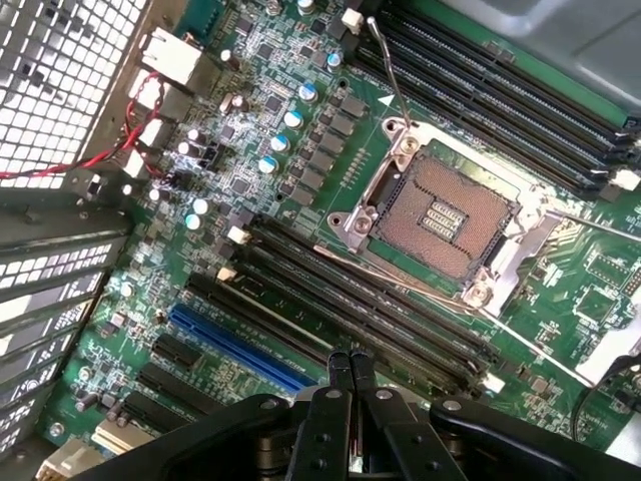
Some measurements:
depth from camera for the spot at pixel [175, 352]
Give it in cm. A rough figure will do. Maybe 21 centimetres.
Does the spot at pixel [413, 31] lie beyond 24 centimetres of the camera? No
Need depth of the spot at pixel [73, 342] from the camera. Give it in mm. Around 228 millimetres.
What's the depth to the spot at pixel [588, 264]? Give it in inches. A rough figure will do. It's about 8 inches away.
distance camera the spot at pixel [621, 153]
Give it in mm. About 182 millimetres.
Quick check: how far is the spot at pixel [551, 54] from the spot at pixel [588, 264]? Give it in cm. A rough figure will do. I get 11 centimetres.
